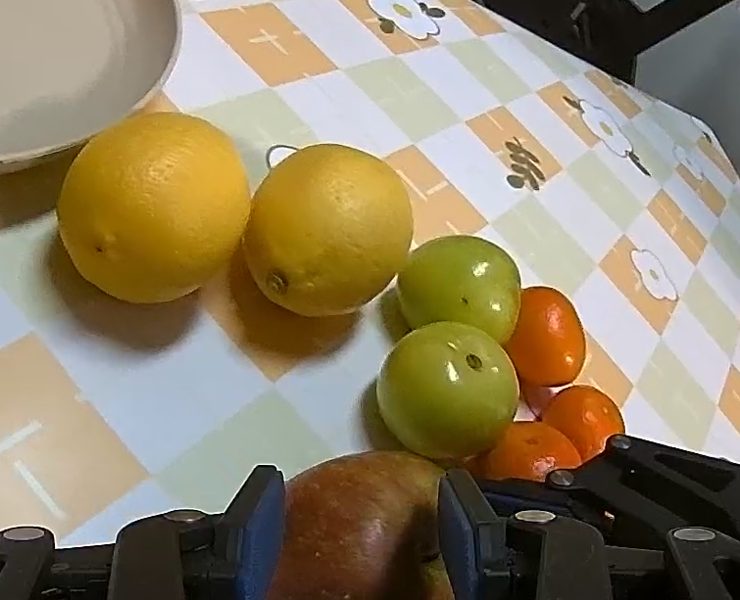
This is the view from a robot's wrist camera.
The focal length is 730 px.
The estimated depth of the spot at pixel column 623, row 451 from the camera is two hundred twelve millimetres.
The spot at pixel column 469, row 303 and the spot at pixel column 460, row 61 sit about two hundred forty-three millimetres from each other.
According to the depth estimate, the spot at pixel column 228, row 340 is two hundred forty millimetres from the camera.
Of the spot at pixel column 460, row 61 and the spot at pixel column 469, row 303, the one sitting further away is the spot at pixel column 460, row 61.
